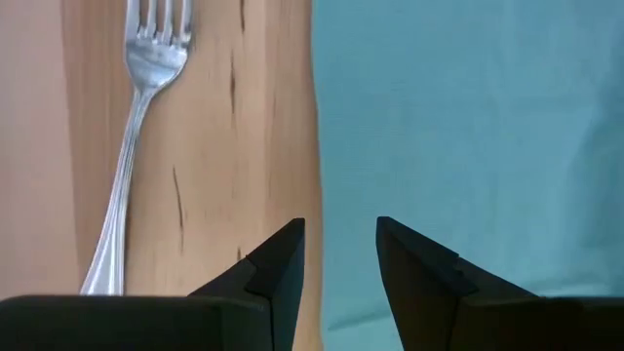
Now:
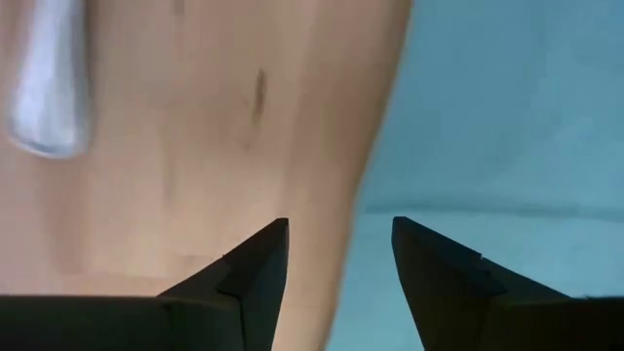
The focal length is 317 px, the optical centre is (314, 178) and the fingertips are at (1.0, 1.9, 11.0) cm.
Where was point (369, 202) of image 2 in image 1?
[329, 322]
